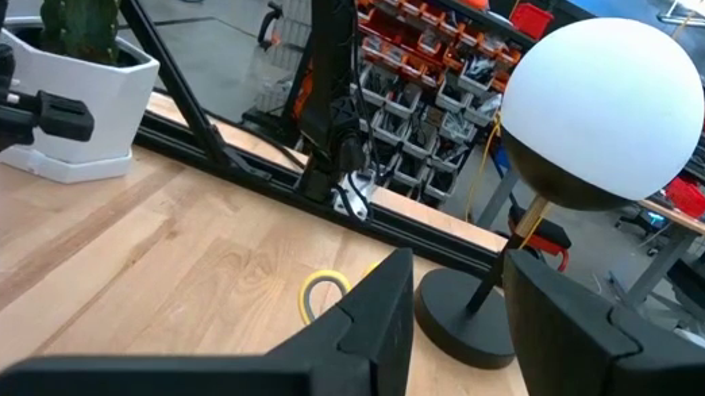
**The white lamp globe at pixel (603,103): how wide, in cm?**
18.5 cm

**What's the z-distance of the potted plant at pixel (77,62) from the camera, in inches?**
16.5 in

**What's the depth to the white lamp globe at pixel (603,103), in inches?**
15.6 in

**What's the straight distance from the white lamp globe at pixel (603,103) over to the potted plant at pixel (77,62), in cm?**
50.4 cm

